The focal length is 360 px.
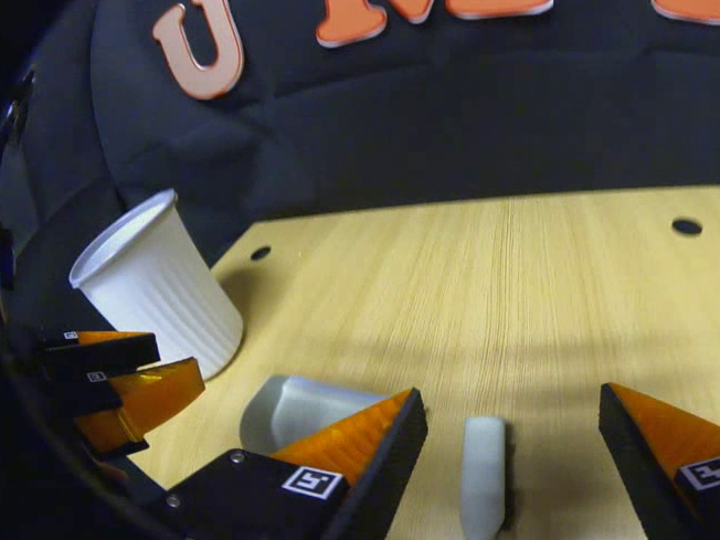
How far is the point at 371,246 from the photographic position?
1.803 feet

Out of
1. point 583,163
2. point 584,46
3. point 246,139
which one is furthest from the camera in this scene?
point 246,139

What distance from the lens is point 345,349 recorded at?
40.7 centimetres

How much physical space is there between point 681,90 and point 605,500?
0.542 meters

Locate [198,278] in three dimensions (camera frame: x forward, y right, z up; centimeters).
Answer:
(40.6, -20.5, -1.6)

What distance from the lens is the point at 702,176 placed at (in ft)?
1.082

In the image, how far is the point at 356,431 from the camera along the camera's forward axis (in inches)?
4.86

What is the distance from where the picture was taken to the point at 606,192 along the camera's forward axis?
0.439 metres

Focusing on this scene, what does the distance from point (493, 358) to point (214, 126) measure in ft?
2.036

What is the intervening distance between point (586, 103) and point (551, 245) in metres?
0.227

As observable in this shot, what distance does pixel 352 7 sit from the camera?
0.340m

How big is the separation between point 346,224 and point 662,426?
58.7 centimetres

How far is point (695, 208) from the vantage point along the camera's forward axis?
335 mm

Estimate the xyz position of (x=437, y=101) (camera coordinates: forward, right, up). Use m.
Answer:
(0.419, 0.088, 0.257)

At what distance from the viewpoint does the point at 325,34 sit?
38.6 centimetres

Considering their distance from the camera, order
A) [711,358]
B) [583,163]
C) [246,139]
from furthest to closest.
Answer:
[246,139], [583,163], [711,358]

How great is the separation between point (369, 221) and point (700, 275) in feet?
1.692

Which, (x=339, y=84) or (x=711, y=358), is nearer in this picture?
(x=711, y=358)

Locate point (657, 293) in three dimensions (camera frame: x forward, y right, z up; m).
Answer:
(0.281, 0.313, -0.037)

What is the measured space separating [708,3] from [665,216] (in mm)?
362

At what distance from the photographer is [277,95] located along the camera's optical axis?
19.39 inches

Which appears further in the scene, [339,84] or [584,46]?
[339,84]

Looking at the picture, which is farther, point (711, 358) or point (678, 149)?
point (678, 149)
